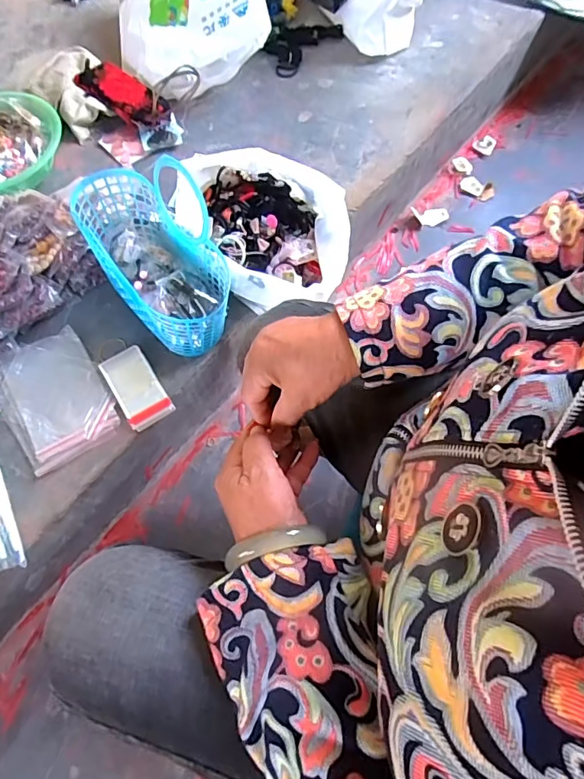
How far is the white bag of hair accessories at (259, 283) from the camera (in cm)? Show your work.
Opposite edges: (171, 206), (347, 206)
True span ≈ 27.1 cm
Span in the image = 347 - 171 = 176 px
Focal length ≈ 480 px
Distance from the camera = focal length × true span / span in the image = 480 × 27.1 / 176 = 73.9 cm
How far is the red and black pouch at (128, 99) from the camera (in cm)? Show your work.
Opposite edges: (85, 68), (160, 124)
True span ≈ 18.5 cm
Span in the image = √((160 - 85)² + (124 - 68)²) = 94 px
Distance from the camera = focal length × true span / span in the image = 480 × 18.5 / 94 = 94.5 cm
